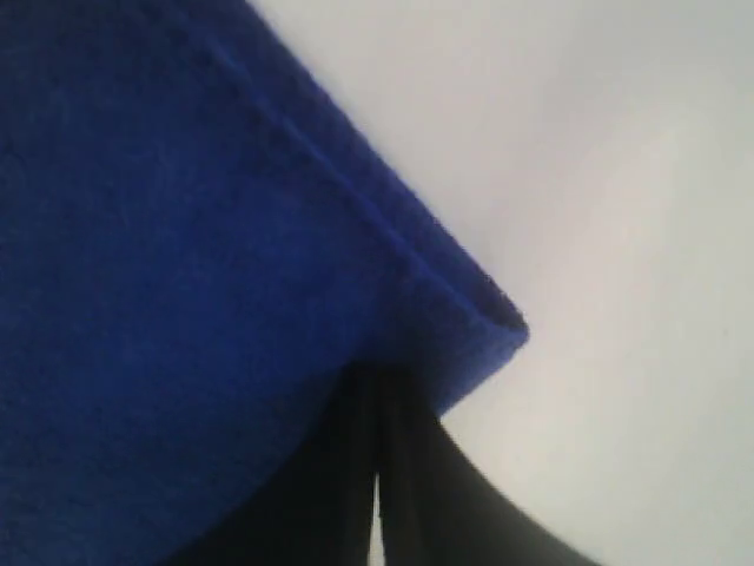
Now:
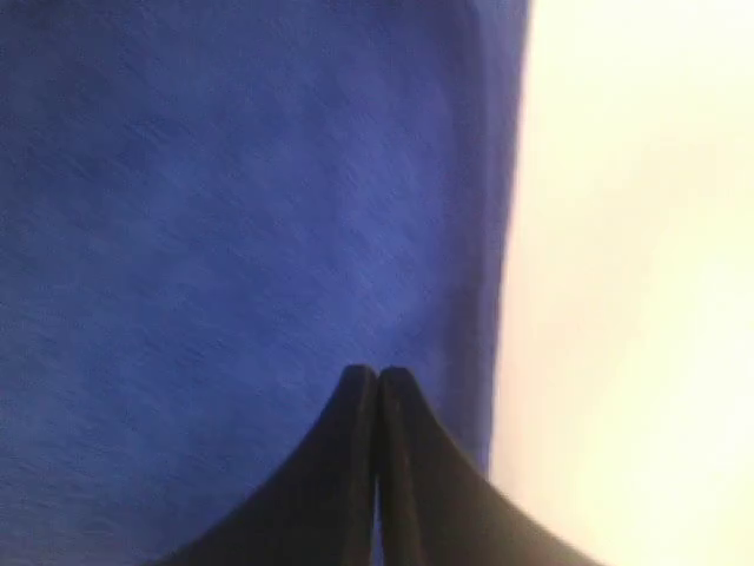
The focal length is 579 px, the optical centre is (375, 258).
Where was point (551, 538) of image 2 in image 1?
on the gripper
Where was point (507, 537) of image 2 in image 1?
on the gripper
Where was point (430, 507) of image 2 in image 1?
on the gripper
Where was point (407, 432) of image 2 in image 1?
on the gripper
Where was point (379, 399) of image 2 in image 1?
on the gripper
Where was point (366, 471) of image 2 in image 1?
on the gripper
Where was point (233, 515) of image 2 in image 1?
on the gripper
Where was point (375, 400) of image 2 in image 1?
on the gripper
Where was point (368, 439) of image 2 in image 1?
on the gripper
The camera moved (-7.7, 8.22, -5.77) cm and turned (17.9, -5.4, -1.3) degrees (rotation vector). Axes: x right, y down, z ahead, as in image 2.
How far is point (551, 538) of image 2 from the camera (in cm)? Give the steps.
Match in image 1: it moves with the camera, so can't triangulate
Estimated depth ≈ 6.5 cm
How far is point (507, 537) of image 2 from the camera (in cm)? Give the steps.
Match in image 1: it moves with the camera, so can't triangulate
Estimated depth ≈ 6.4 cm
